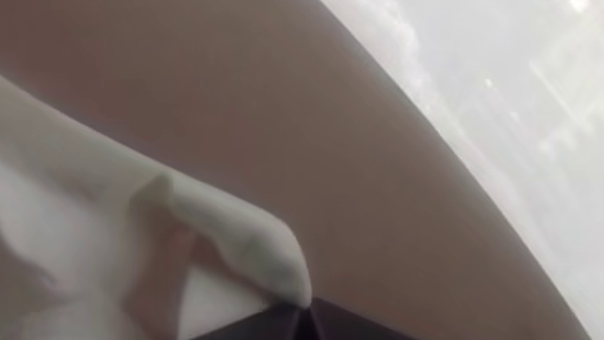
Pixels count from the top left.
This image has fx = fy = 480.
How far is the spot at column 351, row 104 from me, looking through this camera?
0.23 m, roughly.
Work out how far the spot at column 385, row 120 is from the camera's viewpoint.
The camera is 0.24 m from the spot at column 385, row 120.
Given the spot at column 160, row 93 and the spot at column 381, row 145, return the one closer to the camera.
The spot at column 160, row 93 is closest.
